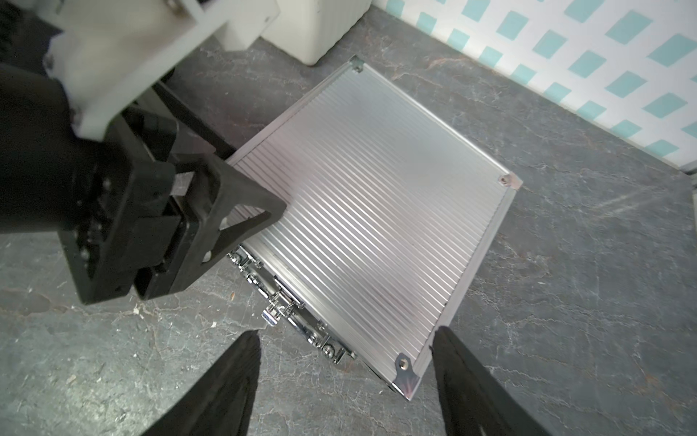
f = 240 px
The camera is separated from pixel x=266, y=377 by 20.2 cm.
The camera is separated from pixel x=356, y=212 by 20.3 cm.
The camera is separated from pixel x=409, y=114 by 24.7 cm.
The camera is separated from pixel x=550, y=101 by 38.0 cm.
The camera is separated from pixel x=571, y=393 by 23.3 cm.
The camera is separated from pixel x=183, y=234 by 11.1 cm.
